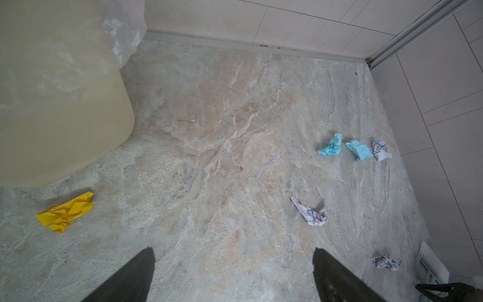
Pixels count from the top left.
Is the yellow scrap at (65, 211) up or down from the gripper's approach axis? down
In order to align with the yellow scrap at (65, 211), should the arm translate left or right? left
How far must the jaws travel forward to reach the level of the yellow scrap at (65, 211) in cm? about 11.7 centimeters
